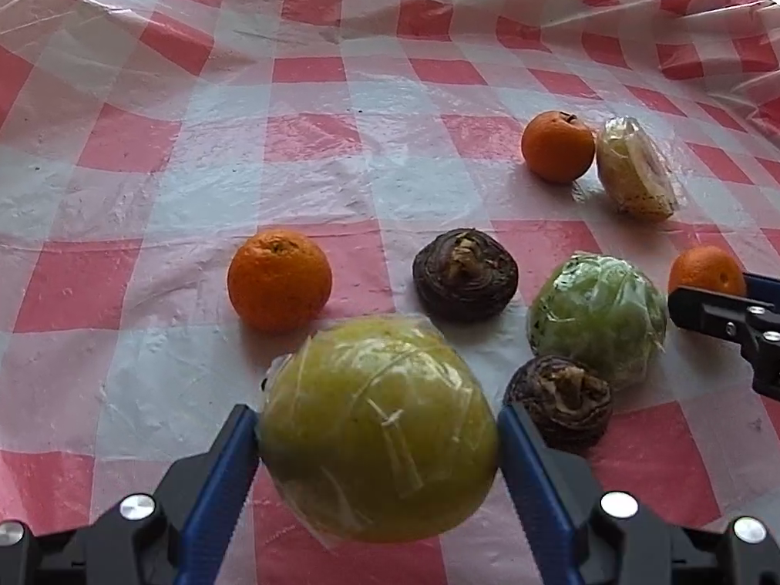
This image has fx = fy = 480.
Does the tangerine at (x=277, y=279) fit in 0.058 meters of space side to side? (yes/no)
Yes.

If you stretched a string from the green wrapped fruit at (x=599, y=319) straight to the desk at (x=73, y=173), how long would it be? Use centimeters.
The direct distance between the green wrapped fruit at (x=599, y=319) and the desk at (x=73, y=173) works out to 27.2 centimeters.

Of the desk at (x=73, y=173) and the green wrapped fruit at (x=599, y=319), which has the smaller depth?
Comparing the desk at (x=73, y=173) with the green wrapped fruit at (x=599, y=319), the nearer to the camera is the green wrapped fruit.

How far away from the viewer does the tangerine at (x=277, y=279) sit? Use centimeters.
The range from the camera to the tangerine at (x=277, y=279) is 16.3 centimeters.

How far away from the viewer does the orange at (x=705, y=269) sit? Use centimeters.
Looking through the camera, the orange at (x=705, y=269) is about 17.7 centimeters away.

